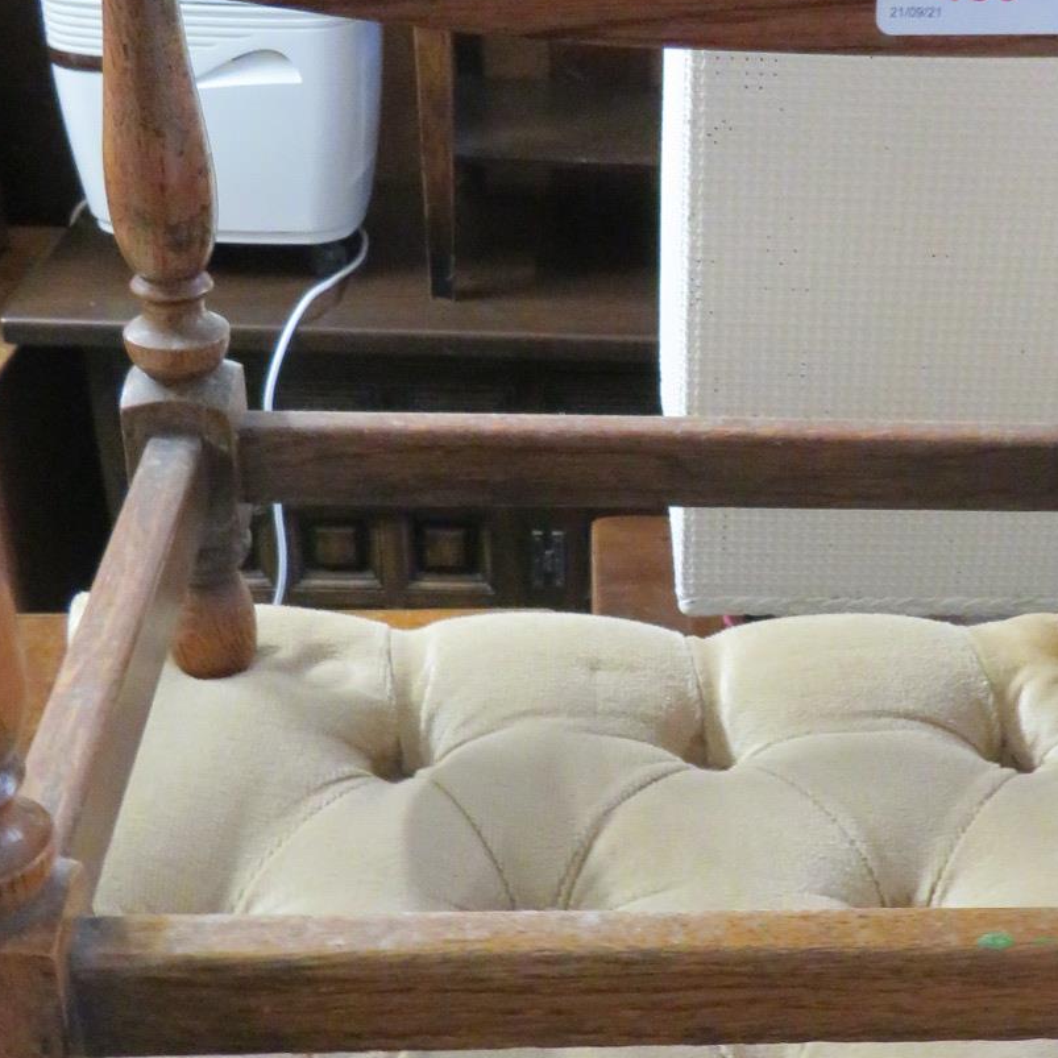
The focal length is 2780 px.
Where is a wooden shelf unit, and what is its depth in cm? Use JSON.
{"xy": [389, 366], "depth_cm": 185.1}
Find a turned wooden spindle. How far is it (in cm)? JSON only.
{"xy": [177, 297], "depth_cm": 98.4}
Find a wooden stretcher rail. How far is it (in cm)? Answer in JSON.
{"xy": [697, 974], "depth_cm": 76.3}
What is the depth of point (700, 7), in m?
0.659
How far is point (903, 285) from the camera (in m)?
1.293
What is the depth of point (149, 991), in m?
0.752
